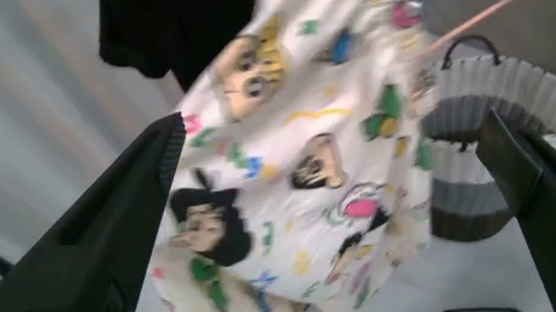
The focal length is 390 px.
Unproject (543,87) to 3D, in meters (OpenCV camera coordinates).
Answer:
(0.685, -0.177, 0.958)

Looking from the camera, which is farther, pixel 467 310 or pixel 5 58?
pixel 5 58

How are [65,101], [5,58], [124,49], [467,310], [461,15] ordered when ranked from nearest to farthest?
[124,49], [467,310], [5,58], [65,101], [461,15]

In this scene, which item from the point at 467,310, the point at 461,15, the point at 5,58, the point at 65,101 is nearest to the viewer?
the point at 467,310

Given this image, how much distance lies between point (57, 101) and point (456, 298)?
4.180 ft

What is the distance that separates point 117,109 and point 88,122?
96 millimetres

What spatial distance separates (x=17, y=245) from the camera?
130.7 cm

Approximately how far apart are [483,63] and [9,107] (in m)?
1.28

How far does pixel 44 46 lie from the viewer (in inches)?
41.37

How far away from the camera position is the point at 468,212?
103.1cm

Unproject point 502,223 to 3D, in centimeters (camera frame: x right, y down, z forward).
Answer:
(64.2, 19.3, 109.0)

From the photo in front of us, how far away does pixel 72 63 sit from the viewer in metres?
1.12

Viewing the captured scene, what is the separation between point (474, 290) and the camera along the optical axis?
108.8 centimetres

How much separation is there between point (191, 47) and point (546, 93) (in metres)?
0.89

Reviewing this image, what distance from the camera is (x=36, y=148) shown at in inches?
47.15

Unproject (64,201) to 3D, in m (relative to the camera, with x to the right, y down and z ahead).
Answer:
(-0.719, 0.153, 1.369)

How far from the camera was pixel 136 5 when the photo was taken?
614 mm

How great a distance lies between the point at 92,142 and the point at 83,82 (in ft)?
0.74

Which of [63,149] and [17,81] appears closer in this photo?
[17,81]

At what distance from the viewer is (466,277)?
1116 millimetres

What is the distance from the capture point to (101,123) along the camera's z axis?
1295 mm

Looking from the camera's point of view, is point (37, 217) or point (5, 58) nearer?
point (5, 58)

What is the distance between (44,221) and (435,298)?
4.160ft
